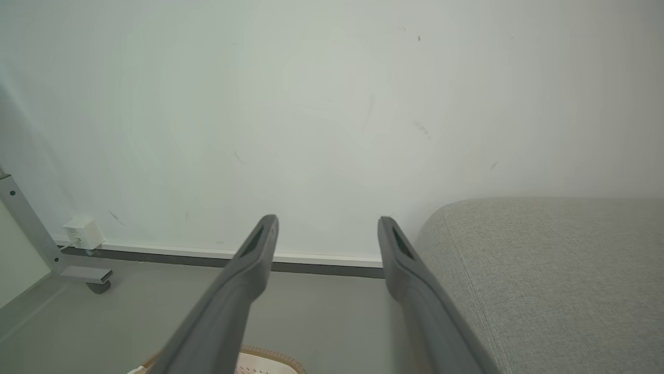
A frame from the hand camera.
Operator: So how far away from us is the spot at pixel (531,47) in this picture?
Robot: 42.7 cm.
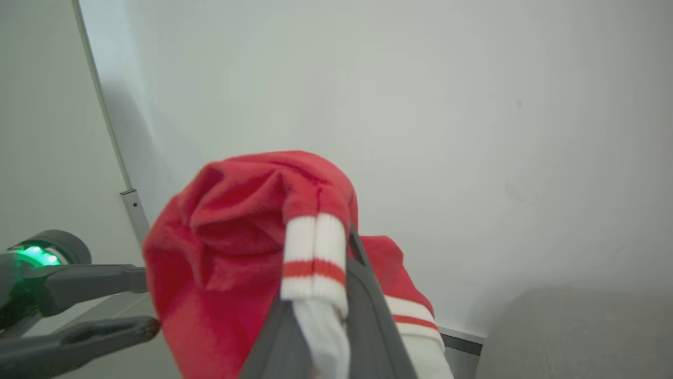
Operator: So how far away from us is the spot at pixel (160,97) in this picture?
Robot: 79.6 cm.
